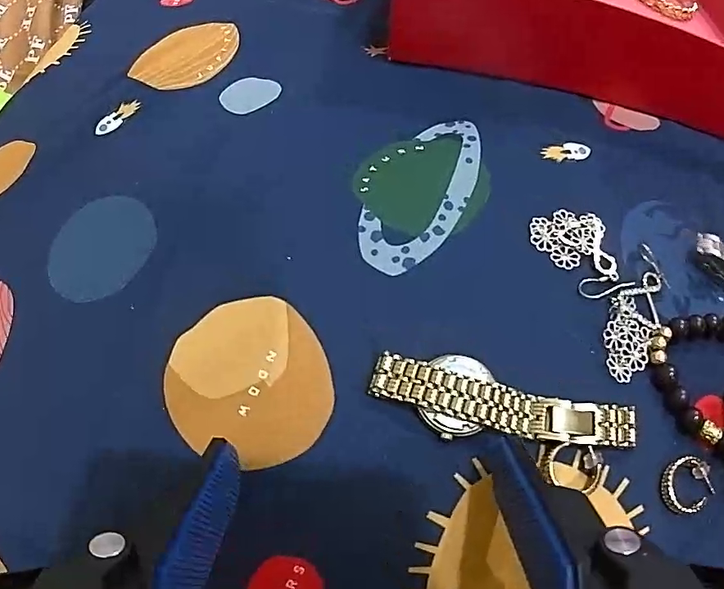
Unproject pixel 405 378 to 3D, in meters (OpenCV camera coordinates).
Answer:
(0.012, 0.022, 0.131)

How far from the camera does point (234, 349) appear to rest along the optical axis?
5.30 inches

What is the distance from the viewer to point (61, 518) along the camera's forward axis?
108 mm

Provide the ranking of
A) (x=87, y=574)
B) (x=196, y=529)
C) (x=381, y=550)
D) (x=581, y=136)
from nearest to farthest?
(x=87, y=574) → (x=196, y=529) → (x=381, y=550) → (x=581, y=136)

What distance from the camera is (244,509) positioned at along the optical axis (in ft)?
0.376

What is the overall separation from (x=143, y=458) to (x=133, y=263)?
0.202ft

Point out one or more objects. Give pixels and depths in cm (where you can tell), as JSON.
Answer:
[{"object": "red box", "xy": [534, 24], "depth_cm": 16.8}, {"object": "small hoop", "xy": [685, 483]}, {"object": "gold watch", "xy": [501, 406], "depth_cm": 12.8}]

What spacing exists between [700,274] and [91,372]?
0.207m

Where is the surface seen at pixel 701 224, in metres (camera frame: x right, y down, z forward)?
(0.135, -0.029, 0.167)

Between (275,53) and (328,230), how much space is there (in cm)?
10.1

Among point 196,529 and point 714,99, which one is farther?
point 714,99

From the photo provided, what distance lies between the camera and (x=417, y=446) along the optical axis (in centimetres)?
12.5

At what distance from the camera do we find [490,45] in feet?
0.597

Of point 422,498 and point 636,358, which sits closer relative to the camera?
point 422,498

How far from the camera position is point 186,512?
82mm

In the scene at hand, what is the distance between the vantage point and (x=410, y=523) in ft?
0.378

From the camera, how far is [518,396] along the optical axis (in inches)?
5.15

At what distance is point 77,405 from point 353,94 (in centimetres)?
14.8
